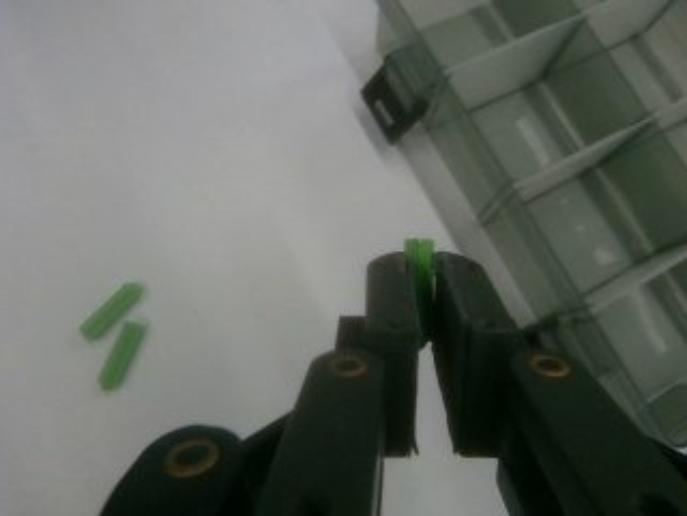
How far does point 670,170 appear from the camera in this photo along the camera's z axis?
0.538 ft

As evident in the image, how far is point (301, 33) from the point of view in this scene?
21.4cm

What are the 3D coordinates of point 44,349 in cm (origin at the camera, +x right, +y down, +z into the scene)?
(-11.1, 3.4, 18.1)

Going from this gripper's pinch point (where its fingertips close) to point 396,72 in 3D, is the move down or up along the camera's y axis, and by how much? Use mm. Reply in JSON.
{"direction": "up", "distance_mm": 79}

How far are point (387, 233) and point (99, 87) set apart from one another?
5.43 inches

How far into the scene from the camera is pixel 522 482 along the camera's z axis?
6.3 centimetres

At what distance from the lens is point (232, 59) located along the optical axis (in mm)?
211

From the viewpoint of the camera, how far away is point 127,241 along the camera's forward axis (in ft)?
0.626

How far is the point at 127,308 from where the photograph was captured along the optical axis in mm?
185

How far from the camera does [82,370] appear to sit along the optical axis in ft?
0.589

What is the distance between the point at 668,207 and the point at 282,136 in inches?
6.28

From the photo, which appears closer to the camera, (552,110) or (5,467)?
(5,467)

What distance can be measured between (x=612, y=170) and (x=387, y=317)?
166 millimetres

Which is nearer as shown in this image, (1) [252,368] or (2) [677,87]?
(1) [252,368]

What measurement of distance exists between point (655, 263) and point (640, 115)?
56 millimetres

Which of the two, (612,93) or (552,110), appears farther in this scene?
(552,110)

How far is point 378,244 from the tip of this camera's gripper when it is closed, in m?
0.082

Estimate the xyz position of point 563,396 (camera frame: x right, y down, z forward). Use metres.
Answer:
(0.029, 0.018, 0.058)

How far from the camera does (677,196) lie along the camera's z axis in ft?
0.546

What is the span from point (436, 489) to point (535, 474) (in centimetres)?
12.7

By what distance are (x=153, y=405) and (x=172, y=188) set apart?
0.085 m

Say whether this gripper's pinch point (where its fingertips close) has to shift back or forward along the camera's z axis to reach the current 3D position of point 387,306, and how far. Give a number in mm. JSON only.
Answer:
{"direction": "back", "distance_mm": 32}

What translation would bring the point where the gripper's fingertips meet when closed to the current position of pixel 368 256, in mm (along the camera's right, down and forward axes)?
(-7, -7, 79)

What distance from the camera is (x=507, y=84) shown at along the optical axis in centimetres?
19.8

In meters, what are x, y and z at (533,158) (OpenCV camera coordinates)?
(0.084, -0.044, 0.200)
